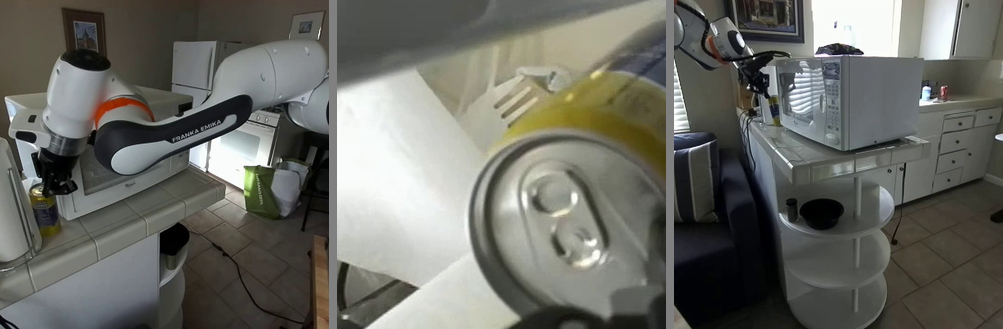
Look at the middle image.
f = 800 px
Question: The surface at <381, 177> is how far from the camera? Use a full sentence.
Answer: The camera is separated from the surface at <381, 177> by 35.5 centimeters.

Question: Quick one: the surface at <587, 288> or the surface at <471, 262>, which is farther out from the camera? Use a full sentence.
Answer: Of the surface at <471, 262> and the surface at <587, 288>, the one sitting further away is the surface at <471, 262>.

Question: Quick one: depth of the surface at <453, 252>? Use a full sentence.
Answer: The distance between the lens and the surface at <453, 252> is 34.4 centimeters.

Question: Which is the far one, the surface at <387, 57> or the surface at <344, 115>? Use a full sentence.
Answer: When the surface at <387, 57> and the surface at <344, 115> are compared by camera distance, the farther is the surface at <344, 115>.

